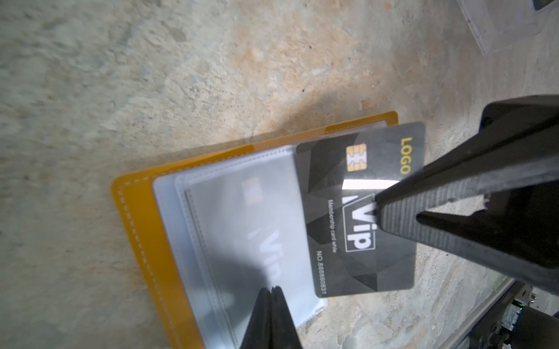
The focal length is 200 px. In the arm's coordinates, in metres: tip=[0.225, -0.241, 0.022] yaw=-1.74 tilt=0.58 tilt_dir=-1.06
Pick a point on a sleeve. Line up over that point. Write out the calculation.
Sleeve: at (269, 250)
Where the gripper would land: (266, 286)
Gap right in the image ≈ 0.001 m
Gap up in the image ≈ 0.018 m
Image right, in the arm's axes = (cos(yaw), sin(yaw)) = (cos(-1.74), sin(-1.74)) = (-0.168, -0.986)
Image up, in the arm's axes = (-sin(yaw), cos(yaw)) = (0.986, -0.168)
Move = gap right × image right + gap up × image up = 0.001 × (-0.168, -0.986) + 0.018 × (0.986, -0.168) = (0.018, -0.004) m
Goal = tip + move = (0.225, -0.241) + (0.018, -0.004) = (0.243, -0.245) m
Distance to move = √(0.018² + (-0.004)²) = 0.018 m
Lined up already (within 0.02 m)? 0.018 < 0.02, so yes
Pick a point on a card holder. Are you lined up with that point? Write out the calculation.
Card holder: at (136, 217)
Where the gripper would land: (266, 286)
Gap right in the image ≈ -0.054 m
Gap up in the image ≈ 0.041 m
Image right, in the arm's axes = (cos(yaw), sin(yaw)) = (cos(-1.74), sin(-1.74)) = (-0.168, -0.986)
Image up, in the arm's axes = (-sin(yaw), cos(yaw)) = (0.986, -0.168)
Move = gap right × image right + gap up × image up = -0.054 × (-0.168, -0.986) + 0.041 × (0.986, -0.168) = (0.049, 0.046) m
Goal = tip + move = (0.225, -0.241) + (0.049, 0.046) = (0.274, -0.195) m
Distance to move = √(0.049² + 0.046²) = 0.067 m
Lined up (within 0.02 m)? 0.067 ≥ 0.02, so no
